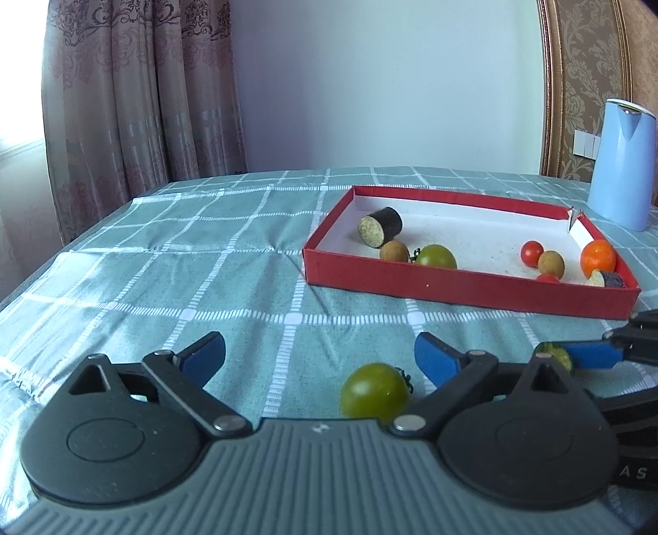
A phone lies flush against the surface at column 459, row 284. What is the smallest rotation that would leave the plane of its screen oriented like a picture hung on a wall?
7 deg.
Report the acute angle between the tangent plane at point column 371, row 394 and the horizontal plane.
36 deg.
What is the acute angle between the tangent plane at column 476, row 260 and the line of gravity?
90 deg.
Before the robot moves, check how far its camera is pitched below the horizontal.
31 deg.
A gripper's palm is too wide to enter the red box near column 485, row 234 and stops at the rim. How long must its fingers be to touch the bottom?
3.2 cm.
